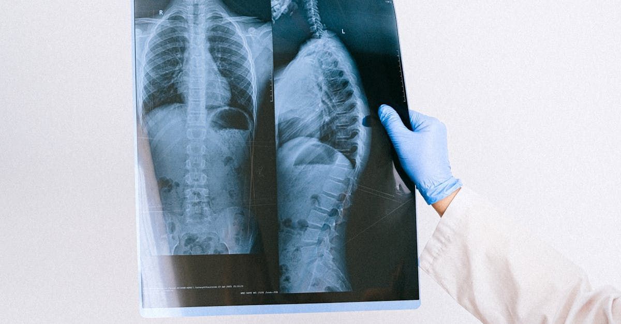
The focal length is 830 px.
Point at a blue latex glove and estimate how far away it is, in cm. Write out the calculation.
Location: (422, 152)
Endpoints: (385, 105), (447, 195)
Apparent size = √((447 − 385)² + (195 − 105)²) = 109 px
Actual size ≈ 14.5 cm
Distance = focal length × actual size ÷ apparent size = 830 × 14.5 ÷ 109 = 110.4 cm
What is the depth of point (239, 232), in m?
1.05
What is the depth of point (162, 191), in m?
1.04
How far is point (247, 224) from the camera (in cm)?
105.2
